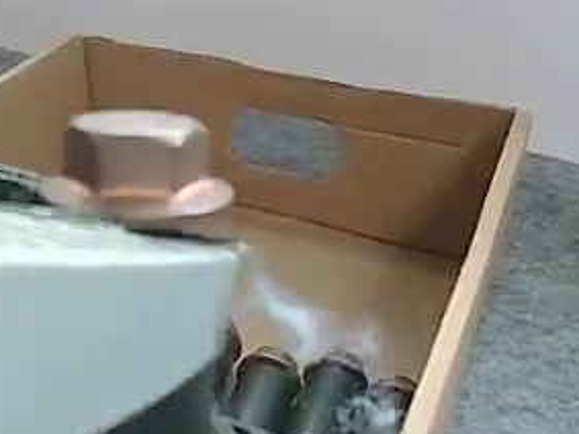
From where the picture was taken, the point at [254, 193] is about 396 mm away.
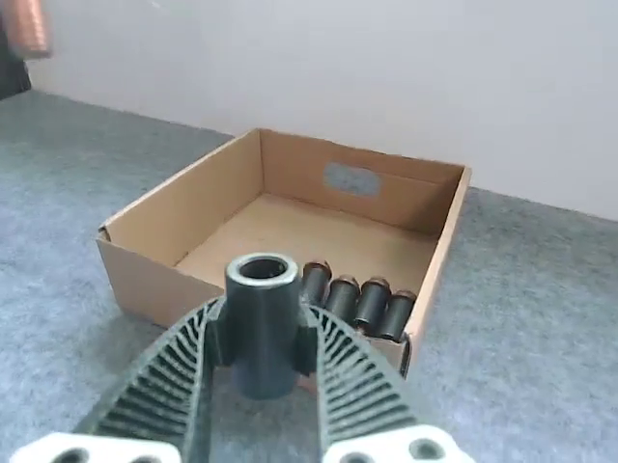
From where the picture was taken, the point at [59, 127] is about 589 mm away.
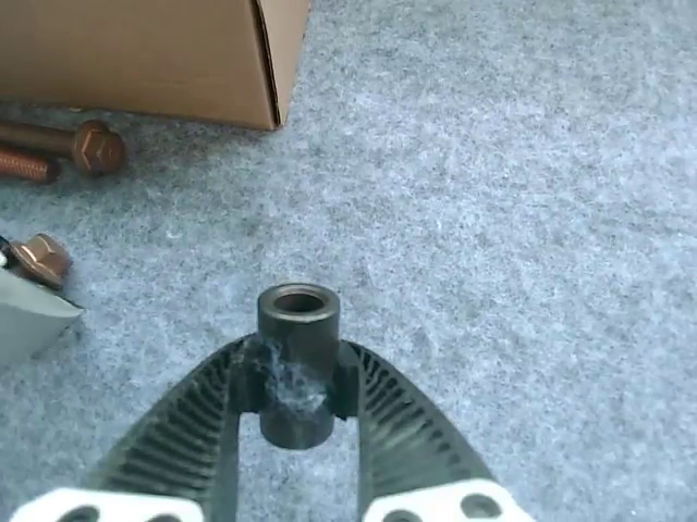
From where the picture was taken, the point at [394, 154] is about 191 mm away.
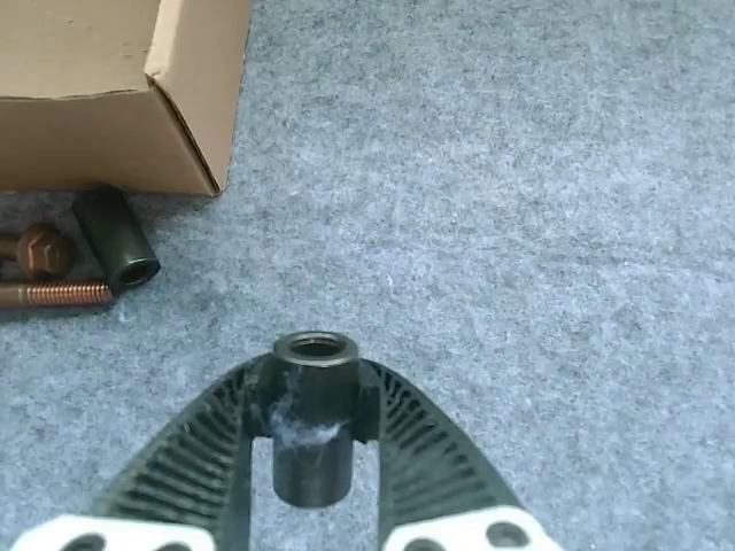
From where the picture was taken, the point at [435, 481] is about 88 mm away.
